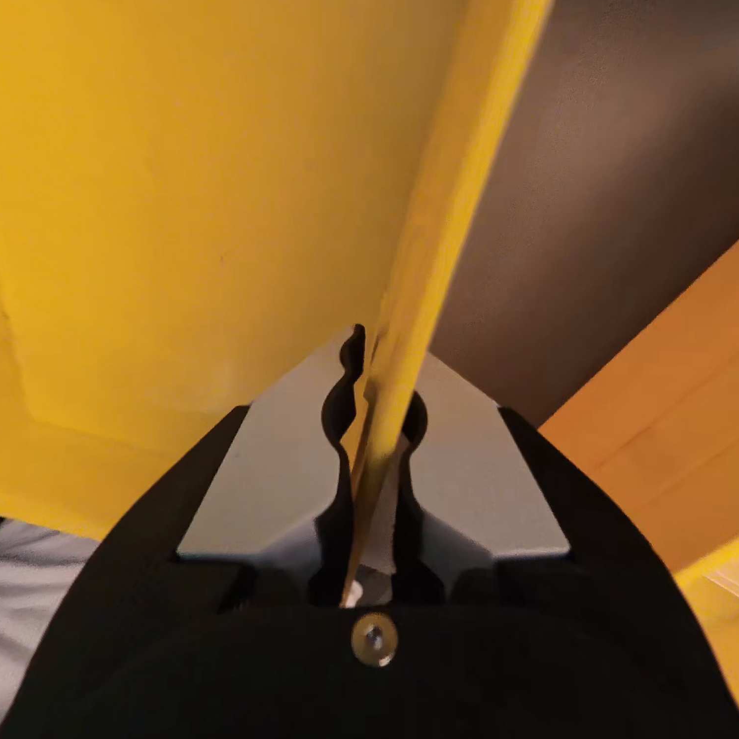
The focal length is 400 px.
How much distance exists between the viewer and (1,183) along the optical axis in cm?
17.2

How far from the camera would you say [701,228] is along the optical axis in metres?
0.145

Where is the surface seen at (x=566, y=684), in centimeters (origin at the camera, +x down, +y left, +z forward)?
(3.6, -2.3, 4.6)

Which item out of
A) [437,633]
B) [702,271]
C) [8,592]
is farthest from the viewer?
[8,592]

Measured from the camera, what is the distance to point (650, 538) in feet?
0.345

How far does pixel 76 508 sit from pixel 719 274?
1.001 feet

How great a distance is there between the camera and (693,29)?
120 mm

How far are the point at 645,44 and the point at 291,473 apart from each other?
0.555ft

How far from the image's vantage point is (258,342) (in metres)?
0.195

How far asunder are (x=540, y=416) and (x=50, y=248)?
0.243 metres

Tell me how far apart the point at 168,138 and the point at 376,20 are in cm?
8.9

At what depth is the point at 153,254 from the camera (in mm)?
180

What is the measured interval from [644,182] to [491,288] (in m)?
0.065

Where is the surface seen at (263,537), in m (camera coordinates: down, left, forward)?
(0.028, 0.018, 0.067)

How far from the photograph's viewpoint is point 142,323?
0.198 meters

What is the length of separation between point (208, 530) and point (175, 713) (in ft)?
0.086

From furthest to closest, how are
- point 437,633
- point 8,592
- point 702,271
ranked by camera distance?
point 8,592, point 702,271, point 437,633

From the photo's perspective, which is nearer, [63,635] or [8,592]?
[63,635]

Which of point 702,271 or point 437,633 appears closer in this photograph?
point 437,633

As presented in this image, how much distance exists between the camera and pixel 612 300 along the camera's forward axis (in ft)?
0.535

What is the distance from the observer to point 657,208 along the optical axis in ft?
0.475

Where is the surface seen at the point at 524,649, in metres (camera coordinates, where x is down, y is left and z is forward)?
(0.034, -0.019, 0.049)
